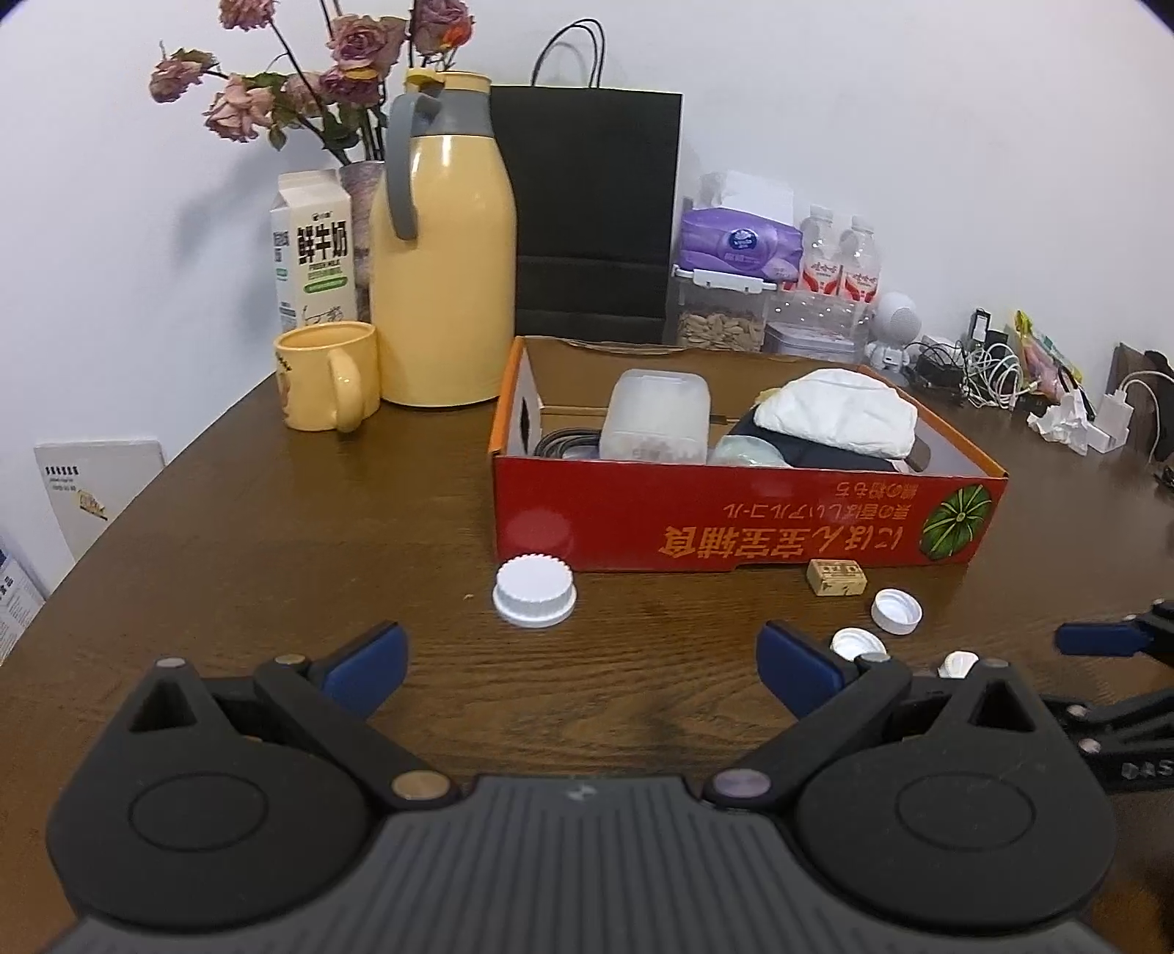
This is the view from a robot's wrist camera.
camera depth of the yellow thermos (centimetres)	41.8
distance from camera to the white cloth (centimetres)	34.1
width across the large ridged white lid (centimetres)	4.1
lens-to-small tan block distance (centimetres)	28.5
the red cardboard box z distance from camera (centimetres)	28.1
